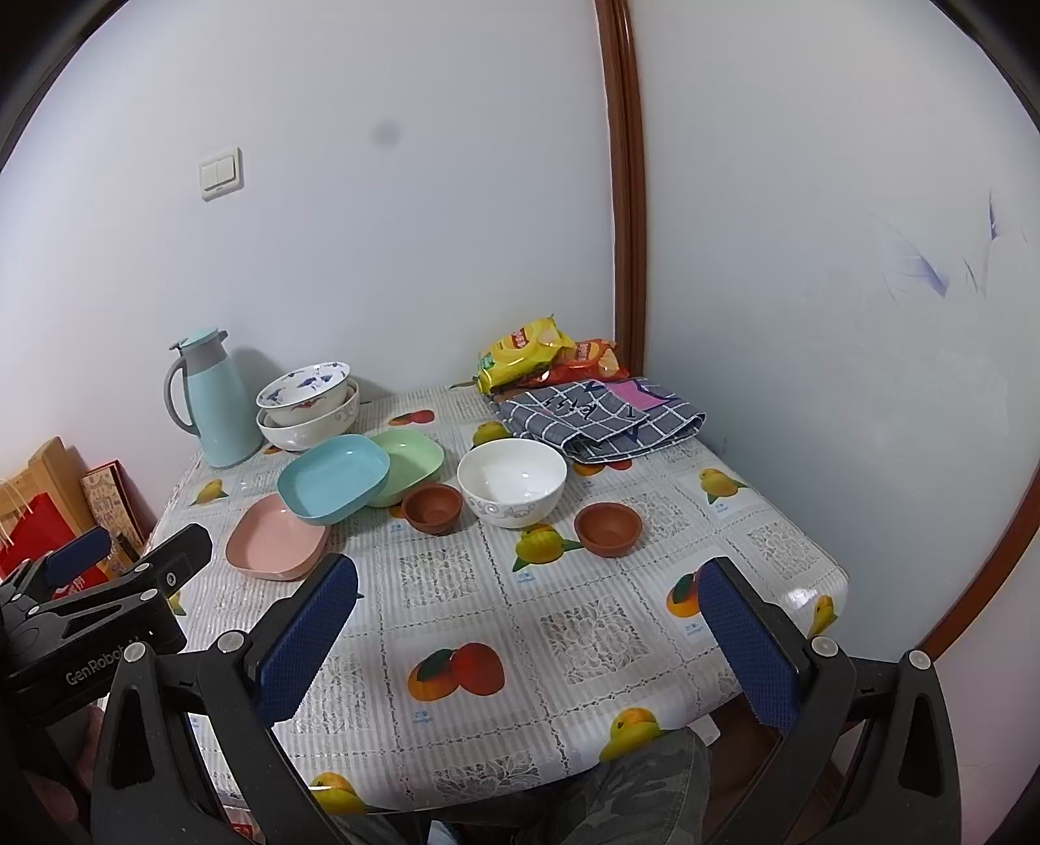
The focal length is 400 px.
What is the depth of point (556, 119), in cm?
60.9
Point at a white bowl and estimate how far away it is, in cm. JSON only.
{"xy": [512, 481], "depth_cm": 48.7}
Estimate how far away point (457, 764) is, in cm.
22.5
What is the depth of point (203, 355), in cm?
48.8
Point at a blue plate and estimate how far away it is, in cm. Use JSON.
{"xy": [333, 478], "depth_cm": 47.0}
